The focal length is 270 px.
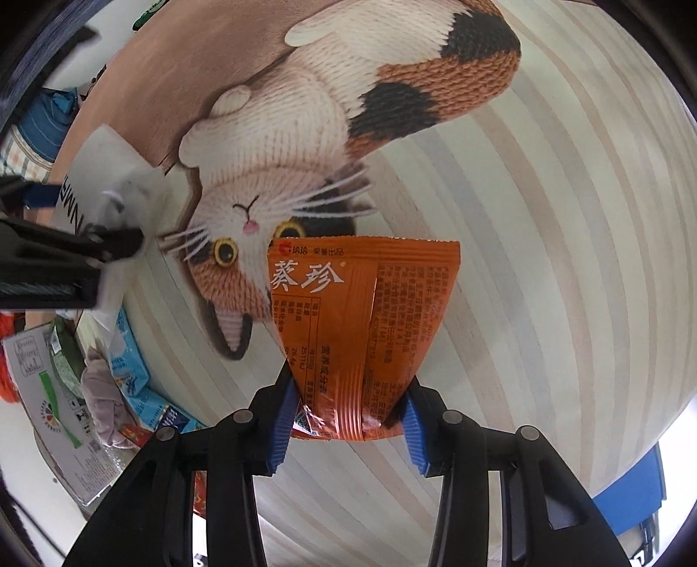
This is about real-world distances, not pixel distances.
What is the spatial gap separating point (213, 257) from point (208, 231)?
1.3 cm

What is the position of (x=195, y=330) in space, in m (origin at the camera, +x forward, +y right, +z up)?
(0.127, -0.081, -0.019)

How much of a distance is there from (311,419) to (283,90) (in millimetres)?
140

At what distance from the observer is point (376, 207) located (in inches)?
3.82

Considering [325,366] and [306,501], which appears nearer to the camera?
[325,366]

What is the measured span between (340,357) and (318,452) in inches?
3.09

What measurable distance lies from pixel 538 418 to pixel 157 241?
8.85 inches

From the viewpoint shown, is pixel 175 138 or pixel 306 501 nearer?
pixel 175 138

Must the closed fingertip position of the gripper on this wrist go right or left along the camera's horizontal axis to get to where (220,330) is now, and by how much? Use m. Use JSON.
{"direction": "left", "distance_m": 0.064}

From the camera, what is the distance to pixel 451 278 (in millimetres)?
78

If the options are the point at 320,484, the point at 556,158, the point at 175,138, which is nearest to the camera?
the point at 556,158

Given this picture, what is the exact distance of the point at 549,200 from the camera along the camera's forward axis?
8.1 cm

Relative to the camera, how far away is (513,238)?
8.8 cm

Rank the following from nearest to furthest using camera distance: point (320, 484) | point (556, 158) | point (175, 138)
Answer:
1. point (556, 158)
2. point (175, 138)
3. point (320, 484)

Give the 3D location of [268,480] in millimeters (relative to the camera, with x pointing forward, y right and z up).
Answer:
(144, -52, -125)

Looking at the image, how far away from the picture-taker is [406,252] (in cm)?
7.9

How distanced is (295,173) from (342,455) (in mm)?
139

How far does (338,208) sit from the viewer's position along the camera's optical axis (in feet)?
0.328

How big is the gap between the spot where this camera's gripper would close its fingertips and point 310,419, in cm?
3.9

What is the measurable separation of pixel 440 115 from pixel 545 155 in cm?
4.8

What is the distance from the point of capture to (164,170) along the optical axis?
0.112 m

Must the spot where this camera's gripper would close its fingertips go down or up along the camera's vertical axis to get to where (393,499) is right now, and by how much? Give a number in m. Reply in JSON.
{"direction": "down", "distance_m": 0.088}

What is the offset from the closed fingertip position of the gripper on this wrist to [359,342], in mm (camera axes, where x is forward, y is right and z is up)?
(-45, 3, 21)

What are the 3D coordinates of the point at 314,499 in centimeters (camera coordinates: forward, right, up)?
(14.0, -2.1, -13.7)

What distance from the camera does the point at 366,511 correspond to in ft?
0.442

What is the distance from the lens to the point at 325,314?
0.276ft
